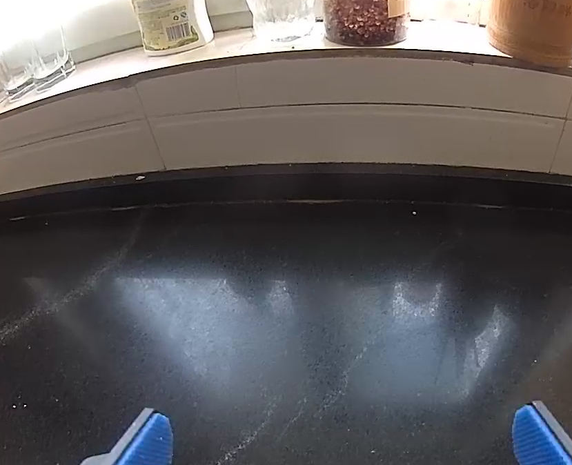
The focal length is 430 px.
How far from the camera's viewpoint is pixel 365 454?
0.276 meters

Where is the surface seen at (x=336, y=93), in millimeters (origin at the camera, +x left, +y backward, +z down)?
(-45, -396, -136)

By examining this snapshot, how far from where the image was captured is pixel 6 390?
1.184ft

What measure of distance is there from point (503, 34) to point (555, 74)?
6.4cm

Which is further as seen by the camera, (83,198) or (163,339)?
(83,198)

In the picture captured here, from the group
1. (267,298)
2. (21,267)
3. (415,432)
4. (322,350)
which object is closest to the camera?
(415,432)

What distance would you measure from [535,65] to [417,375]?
305 mm

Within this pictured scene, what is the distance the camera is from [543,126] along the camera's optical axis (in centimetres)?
36.7

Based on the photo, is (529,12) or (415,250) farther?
(415,250)

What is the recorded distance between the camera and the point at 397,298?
0.367 metres

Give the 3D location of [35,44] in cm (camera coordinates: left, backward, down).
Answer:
(33.2, -44.5, -25.5)

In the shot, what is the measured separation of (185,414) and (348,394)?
13.5 centimetres

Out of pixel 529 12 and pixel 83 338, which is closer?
pixel 529 12

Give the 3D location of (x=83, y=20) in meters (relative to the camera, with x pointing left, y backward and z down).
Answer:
(0.261, -0.445, -0.274)

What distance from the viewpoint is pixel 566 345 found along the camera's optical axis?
303mm

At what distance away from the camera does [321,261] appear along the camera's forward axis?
412 millimetres

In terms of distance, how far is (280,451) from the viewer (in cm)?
28.8

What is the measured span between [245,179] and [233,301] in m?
0.146

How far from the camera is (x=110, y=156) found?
0.493 meters

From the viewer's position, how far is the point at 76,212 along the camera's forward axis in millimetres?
545

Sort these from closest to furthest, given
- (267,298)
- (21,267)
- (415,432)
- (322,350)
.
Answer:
(415,432) → (322,350) → (267,298) → (21,267)

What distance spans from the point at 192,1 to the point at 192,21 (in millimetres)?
22

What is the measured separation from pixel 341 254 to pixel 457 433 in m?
0.204
